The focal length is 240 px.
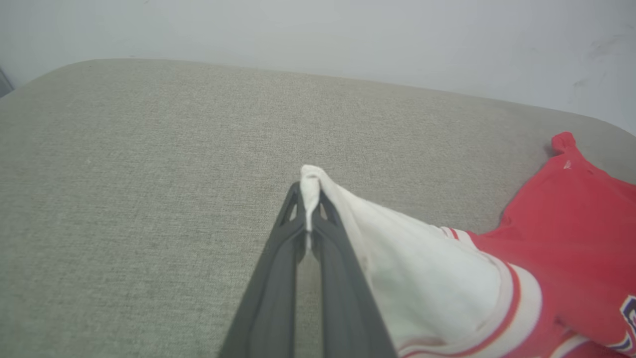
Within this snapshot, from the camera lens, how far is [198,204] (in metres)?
0.182

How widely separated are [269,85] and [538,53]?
25.79 inches

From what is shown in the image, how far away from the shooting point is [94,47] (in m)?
0.521

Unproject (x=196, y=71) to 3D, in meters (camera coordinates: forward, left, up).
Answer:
(0.354, 0.179, 0.147)

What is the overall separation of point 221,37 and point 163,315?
0.550 meters

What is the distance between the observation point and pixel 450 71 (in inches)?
22.90

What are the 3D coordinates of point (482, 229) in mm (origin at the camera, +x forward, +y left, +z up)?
(201, -140, -51)

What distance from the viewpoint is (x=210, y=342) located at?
0.421ft

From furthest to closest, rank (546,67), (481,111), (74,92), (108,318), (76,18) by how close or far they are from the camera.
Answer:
(546,67) > (76,18) > (481,111) > (74,92) > (108,318)

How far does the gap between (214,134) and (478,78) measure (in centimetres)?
64.7

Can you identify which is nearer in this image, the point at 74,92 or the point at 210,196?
the point at 210,196

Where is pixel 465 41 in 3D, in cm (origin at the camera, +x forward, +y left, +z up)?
(53.5, -33.6, 29.2)

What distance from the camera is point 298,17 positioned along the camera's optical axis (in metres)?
0.497

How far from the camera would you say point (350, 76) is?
584 mm

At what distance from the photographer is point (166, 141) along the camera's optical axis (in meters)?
0.225

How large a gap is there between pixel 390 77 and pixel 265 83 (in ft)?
1.198

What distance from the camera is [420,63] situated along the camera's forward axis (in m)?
0.567

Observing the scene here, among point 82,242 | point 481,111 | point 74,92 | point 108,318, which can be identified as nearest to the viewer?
point 108,318

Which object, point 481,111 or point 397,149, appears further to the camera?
point 481,111

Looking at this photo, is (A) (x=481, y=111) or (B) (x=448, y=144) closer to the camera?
(B) (x=448, y=144)

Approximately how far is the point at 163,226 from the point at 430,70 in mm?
627

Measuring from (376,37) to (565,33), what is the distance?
17.50 inches

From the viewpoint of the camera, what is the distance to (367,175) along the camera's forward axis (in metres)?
0.226
